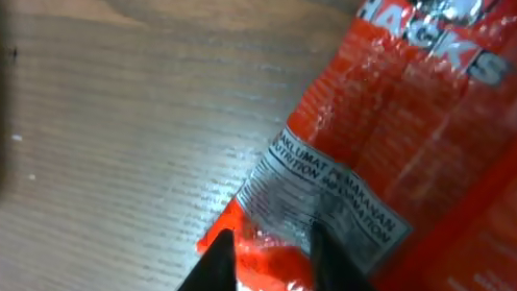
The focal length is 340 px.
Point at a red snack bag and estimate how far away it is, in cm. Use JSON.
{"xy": [417, 107], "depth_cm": 6.9}
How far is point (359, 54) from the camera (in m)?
0.075
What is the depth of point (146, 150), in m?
0.127
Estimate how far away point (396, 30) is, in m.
0.070
